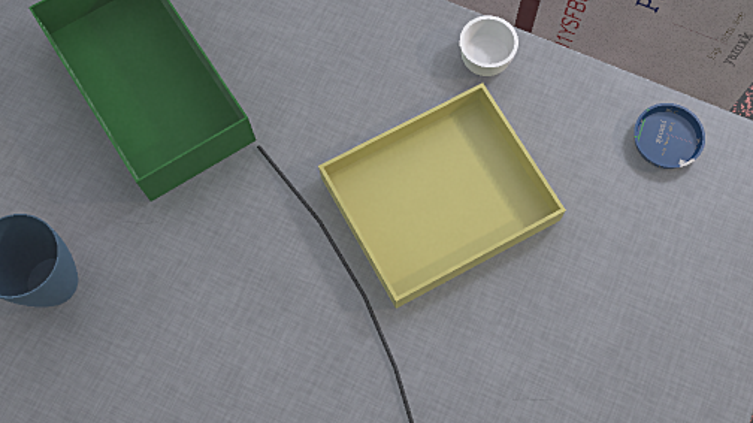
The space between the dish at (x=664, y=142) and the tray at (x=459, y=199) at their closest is 0.080 metres.
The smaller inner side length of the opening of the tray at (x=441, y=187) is 0.114 metres.
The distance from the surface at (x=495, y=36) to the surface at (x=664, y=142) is 0.158 metres.
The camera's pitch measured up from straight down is 21°.
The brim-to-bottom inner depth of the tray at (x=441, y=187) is 0.019 metres.
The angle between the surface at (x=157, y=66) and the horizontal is 0°.
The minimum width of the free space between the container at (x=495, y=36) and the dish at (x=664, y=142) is 0.107 metres.
